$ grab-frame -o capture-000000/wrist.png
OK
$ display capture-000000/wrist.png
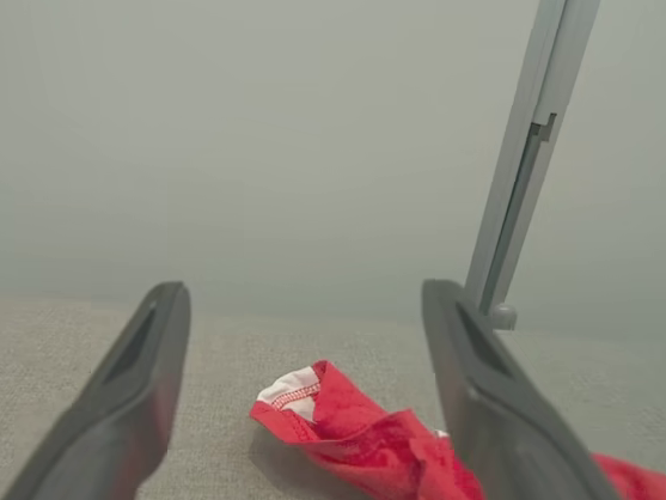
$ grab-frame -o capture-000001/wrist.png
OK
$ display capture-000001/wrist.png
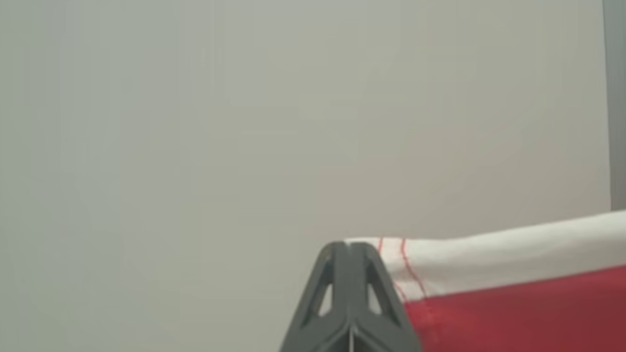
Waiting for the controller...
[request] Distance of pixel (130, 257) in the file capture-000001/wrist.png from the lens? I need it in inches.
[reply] ~12.4 inches
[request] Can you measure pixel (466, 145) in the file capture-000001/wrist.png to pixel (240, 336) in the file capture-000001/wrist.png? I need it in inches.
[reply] ~9.0 inches
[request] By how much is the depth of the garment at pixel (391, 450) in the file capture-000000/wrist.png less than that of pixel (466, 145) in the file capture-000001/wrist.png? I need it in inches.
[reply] 3.4 inches
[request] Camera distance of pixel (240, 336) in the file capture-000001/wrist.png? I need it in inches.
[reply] ~13.2 inches
